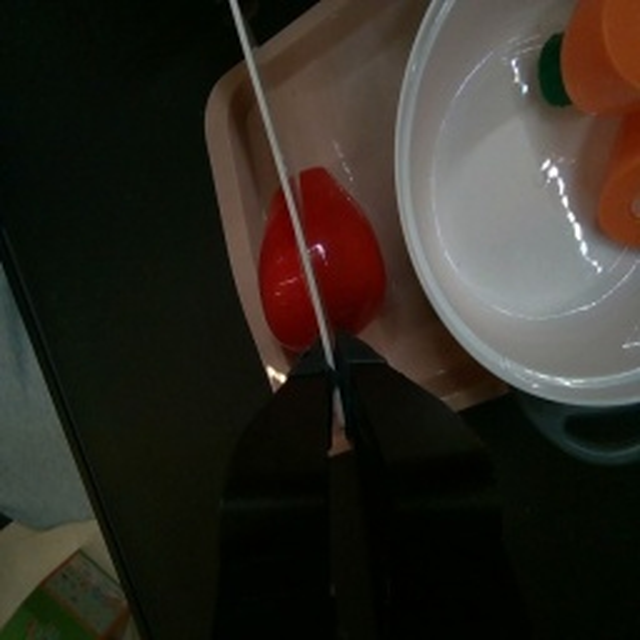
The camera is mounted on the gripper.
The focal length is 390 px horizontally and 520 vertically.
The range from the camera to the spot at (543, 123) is 17.1 centimetres.
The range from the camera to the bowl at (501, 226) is 17.7 centimetres.
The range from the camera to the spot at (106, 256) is 22.9 centimetres.
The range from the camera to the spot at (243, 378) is 21.5 centimetres.
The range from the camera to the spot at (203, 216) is 21.3 centimetres.
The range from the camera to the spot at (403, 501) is 7.2 centimetres.
